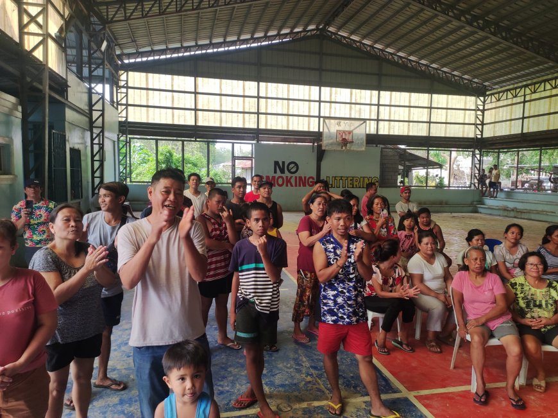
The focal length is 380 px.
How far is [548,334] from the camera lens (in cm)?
316

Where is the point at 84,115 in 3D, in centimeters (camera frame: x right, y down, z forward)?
(-536, -258, 1060)

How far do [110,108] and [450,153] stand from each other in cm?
1615

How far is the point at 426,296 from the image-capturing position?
3.84 metres

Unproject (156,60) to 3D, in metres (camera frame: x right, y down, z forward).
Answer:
(-5.08, -6.19, 15.99)

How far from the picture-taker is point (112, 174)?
574 inches

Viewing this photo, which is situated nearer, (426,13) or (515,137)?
(426,13)

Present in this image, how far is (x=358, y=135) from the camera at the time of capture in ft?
55.0

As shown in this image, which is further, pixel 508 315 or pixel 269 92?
pixel 269 92

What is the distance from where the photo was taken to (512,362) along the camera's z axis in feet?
9.64

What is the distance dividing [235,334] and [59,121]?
808 cm

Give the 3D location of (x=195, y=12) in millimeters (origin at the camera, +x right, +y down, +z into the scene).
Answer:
(-2485, -5826, 11422)

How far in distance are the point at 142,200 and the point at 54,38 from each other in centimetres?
949

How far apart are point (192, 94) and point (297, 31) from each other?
5.53 m

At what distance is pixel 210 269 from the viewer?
3564 mm

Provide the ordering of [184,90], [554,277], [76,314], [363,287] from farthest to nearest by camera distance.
[184,90], [554,277], [363,287], [76,314]

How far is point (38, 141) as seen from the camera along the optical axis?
862 cm

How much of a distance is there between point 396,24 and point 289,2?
463 centimetres

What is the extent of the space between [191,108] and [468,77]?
13.6 meters

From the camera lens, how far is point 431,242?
385cm

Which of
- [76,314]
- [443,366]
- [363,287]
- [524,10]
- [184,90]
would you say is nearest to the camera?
[76,314]

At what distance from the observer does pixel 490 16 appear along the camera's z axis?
1327 cm

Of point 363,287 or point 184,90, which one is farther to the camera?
point 184,90
